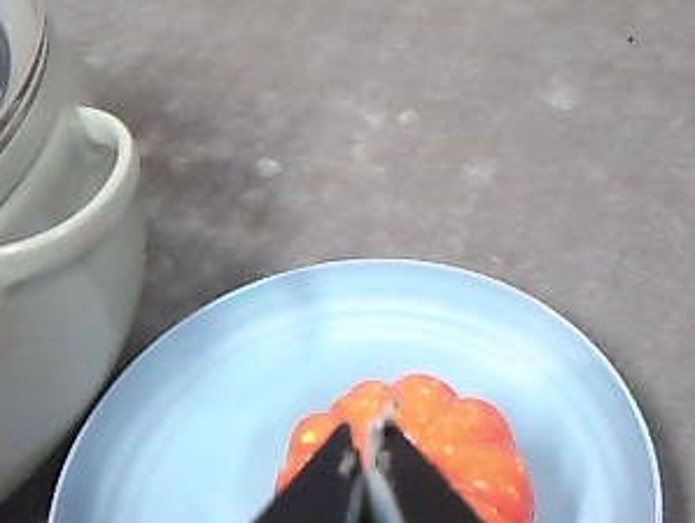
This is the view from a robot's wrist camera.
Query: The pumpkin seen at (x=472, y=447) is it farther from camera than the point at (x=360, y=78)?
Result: No.
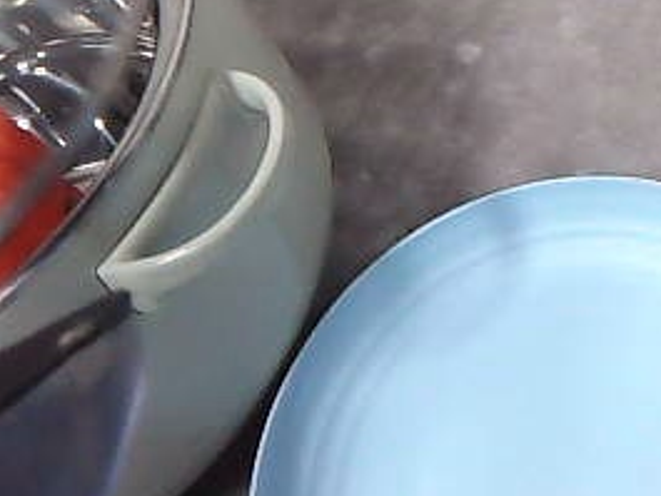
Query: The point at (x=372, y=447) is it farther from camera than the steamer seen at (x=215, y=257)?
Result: Yes.
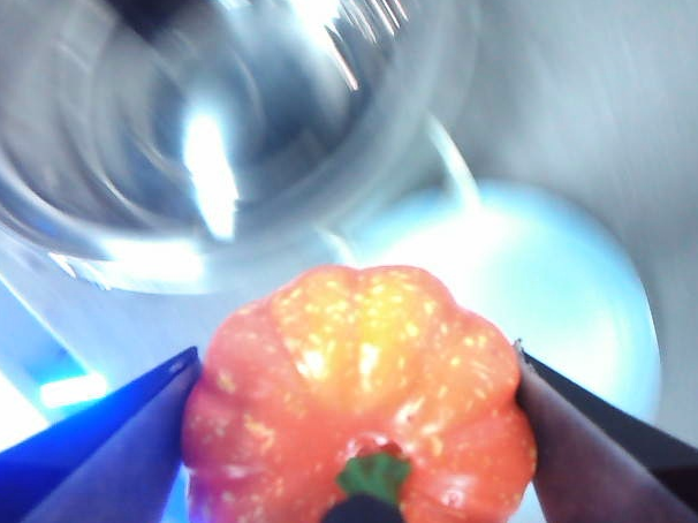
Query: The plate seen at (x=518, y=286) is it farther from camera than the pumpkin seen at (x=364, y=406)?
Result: Yes.
